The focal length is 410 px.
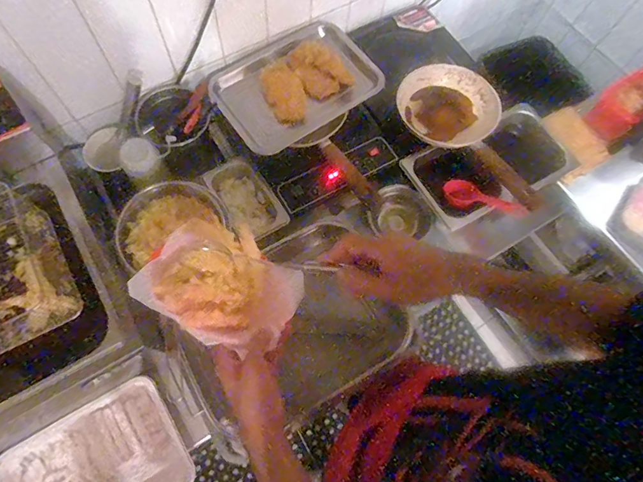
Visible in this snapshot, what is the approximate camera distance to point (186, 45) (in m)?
0.739

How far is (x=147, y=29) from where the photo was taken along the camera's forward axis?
67.7 centimetres

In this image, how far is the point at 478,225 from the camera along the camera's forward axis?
0.802 metres

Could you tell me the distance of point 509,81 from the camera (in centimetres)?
153.2

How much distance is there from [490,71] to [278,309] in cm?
137.3

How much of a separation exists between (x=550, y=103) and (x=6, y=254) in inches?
65.64

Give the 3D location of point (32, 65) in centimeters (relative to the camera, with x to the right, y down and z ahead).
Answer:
(-45.0, -27.4, 61.5)

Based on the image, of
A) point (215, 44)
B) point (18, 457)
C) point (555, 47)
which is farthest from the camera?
point (555, 47)

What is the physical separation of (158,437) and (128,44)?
65.9 cm

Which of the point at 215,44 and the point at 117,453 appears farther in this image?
the point at 215,44

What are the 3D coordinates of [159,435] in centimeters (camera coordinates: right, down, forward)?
(-26.8, 32.1, 66.3)

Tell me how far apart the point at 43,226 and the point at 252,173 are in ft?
1.182

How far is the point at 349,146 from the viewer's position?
0.819m

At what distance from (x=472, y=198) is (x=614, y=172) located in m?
0.388

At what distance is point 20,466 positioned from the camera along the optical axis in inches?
24.06

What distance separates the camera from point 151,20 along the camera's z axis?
2.190ft

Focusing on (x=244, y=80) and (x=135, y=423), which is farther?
(x=244, y=80)

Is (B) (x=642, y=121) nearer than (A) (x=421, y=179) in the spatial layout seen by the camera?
No

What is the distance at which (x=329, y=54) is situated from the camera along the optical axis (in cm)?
81.7

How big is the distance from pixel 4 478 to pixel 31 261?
0.331 m

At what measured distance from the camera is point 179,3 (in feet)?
2.204

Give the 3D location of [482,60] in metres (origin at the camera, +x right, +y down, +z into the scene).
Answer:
(0.566, -0.639, 1.478)

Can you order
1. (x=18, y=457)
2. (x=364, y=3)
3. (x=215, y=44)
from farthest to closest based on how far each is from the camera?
1. (x=364, y=3)
2. (x=215, y=44)
3. (x=18, y=457)
